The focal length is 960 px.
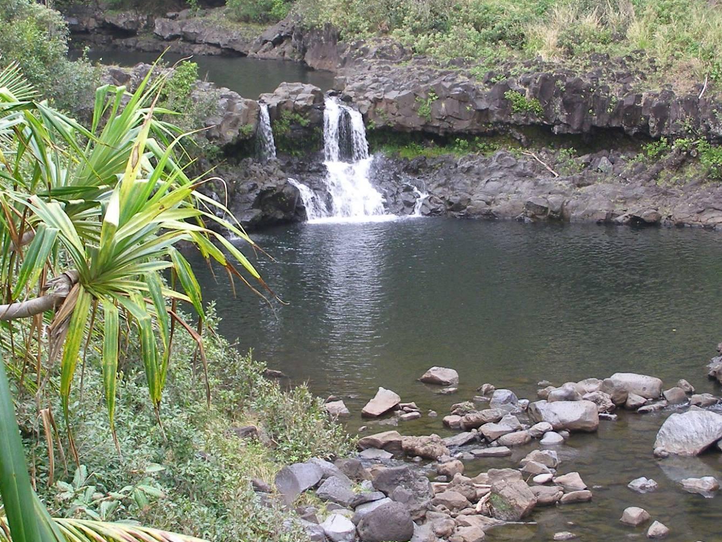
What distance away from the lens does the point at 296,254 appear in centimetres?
2212

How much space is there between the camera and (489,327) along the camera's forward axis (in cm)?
1731

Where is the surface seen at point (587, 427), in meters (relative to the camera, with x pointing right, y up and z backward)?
(3.10, -2.13, -13.14)

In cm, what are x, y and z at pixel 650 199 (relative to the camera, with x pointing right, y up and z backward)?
(776, 192, -2532)

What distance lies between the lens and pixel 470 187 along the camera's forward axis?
26.6 m

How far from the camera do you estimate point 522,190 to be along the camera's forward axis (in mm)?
26151

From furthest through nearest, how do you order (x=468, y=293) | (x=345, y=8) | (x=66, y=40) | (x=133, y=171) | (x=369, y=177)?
(x=345, y=8) > (x=369, y=177) > (x=66, y=40) > (x=468, y=293) > (x=133, y=171)

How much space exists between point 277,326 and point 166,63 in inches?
808

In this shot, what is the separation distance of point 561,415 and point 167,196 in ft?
33.4

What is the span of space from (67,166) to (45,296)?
3.85ft

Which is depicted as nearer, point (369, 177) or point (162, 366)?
point (162, 366)

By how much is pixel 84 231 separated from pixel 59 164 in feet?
1.86

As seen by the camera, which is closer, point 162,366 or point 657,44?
point 162,366

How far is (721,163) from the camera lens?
25.4 meters

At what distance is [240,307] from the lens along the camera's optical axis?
1882cm

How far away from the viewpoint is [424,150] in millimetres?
27863

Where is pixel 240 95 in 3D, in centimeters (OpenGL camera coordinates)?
(-358, 520, -2829)

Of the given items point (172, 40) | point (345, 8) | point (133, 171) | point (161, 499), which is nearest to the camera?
point (133, 171)

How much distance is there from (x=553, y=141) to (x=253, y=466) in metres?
19.6

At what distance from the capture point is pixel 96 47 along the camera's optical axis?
4418cm

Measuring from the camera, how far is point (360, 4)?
3379cm

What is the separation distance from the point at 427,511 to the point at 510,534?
0.94m

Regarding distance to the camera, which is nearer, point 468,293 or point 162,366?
point 162,366
